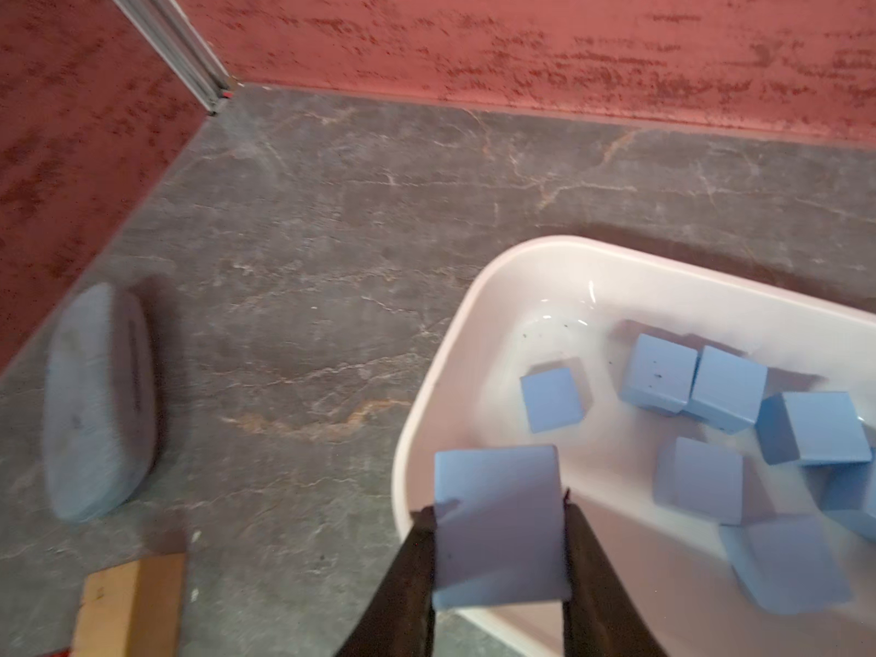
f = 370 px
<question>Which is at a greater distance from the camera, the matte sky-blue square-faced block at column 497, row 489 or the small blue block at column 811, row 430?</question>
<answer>The small blue block</answer>
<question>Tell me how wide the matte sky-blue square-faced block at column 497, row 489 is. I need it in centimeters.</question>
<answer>3 centimeters</answer>
